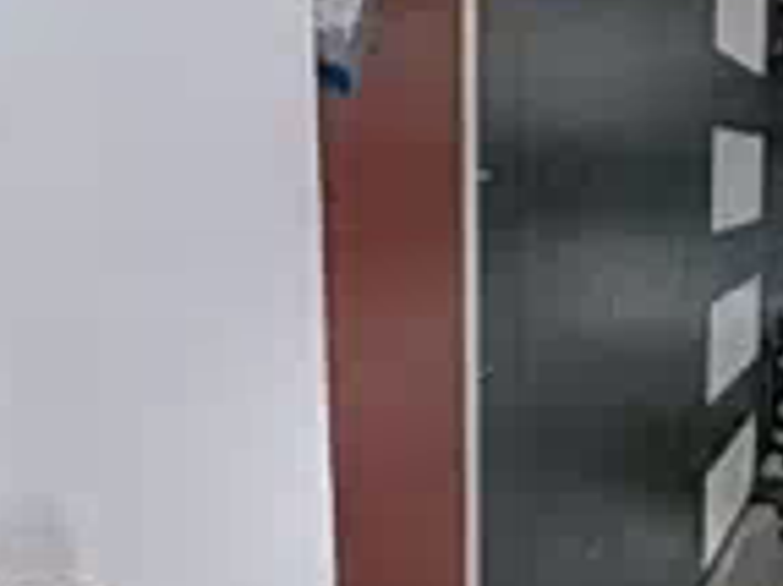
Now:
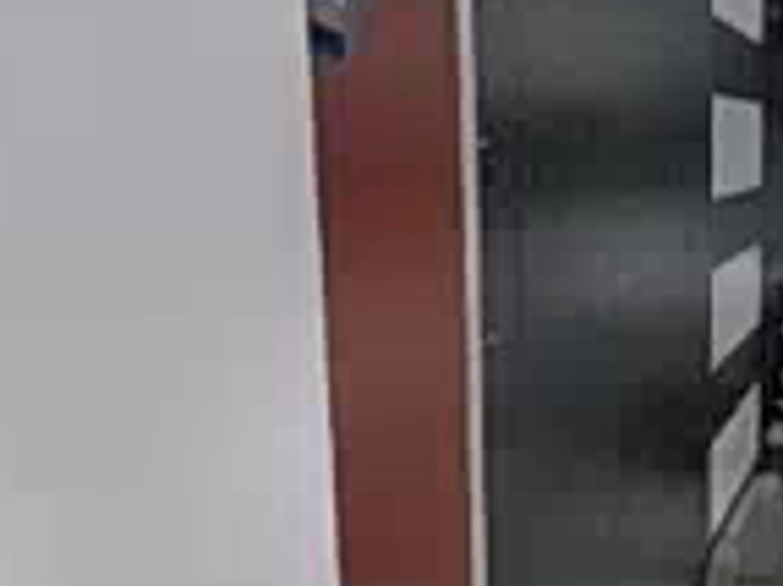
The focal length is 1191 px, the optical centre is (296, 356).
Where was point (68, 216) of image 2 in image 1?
[92, 303]
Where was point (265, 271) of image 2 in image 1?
[277, 344]
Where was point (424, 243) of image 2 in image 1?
[425, 274]
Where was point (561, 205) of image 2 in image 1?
[562, 235]
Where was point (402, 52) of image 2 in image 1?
[408, 84]
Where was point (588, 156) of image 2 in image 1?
[590, 188]
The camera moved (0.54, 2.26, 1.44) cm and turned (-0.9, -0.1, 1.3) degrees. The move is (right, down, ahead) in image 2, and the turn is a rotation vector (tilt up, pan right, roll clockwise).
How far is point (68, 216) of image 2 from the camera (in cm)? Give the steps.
In image 1: (92, 303)
Lens distortion: small
Without the rotation = (92, 303) rotated by (0.9, 0.1, -1.3) degrees = (93, 289)
Parallax in y = 289 − 216 = 73 px
Pixels from centre = 289 − 356 = -67 px
Depth = (focal length × move down − pixels from centre × move ahead) ÷ parallax = (1191 × 2.26 − (-67) × 1.44) ÷ 73 = (2691.66 − (-96.48)) ÷ 73 = 2788.14 ÷ 73 = 38.2 cm
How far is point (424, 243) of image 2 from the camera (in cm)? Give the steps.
In image 1: (425, 274)
Lens distortion: small
Without the rotation = (425, 274) rotated by (0.9, 0.1, -1.3) degrees = (425, 252)
Parallax in y = 252 − 243 = 9 px, too small to triangulate
Depth by eye ≈ 282.1 cm
